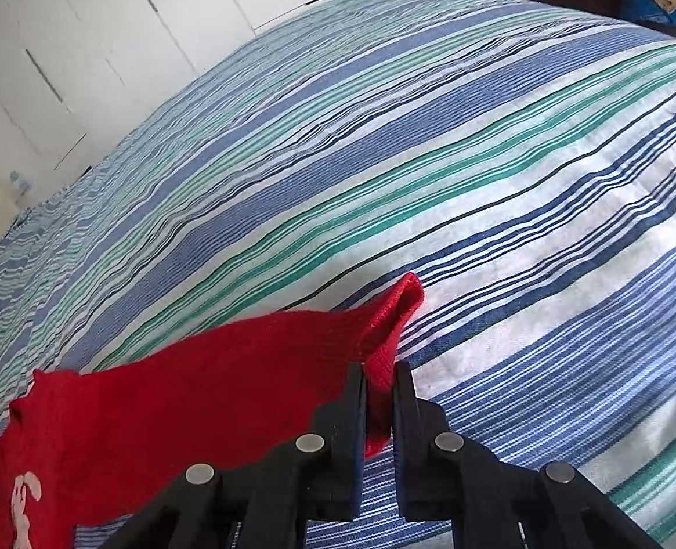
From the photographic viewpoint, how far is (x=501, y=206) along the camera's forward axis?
18.3 cm

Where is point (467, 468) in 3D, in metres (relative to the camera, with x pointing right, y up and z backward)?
(0.026, -0.041, -0.063)

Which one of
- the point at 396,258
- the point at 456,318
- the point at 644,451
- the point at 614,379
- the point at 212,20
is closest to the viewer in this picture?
the point at 644,451

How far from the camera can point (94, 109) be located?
61.52 inches

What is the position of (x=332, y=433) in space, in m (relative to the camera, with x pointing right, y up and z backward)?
(-0.002, -0.038, -0.080)

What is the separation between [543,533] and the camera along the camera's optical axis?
48mm

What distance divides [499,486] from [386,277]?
0.439ft

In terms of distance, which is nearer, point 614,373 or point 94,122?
point 614,373

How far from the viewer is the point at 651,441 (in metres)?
0.084

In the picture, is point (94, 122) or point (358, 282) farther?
point (94, 122)

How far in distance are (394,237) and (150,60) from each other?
6.684 feet

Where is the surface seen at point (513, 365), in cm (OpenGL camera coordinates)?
(7.1, -3.8, -13.1)

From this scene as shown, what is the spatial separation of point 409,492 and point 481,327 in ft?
0.328

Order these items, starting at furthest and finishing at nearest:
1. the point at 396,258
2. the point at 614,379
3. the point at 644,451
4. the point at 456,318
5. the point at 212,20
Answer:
the point at 212,20 > the point at 396,258 > the point at 456,318 > the point at 614,379 > the point at 644,451

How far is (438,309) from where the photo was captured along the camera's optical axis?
16.1 cm

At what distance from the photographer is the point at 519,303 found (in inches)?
5.74

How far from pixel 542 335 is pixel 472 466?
0.091 m

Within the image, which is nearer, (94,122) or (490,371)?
(490,371)

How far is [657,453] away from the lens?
7.9 centimetres

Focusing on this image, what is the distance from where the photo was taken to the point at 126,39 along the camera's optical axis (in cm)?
137.3

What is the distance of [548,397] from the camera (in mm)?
117

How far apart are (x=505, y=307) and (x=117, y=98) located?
2210mm

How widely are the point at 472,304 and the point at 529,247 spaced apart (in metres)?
0.044
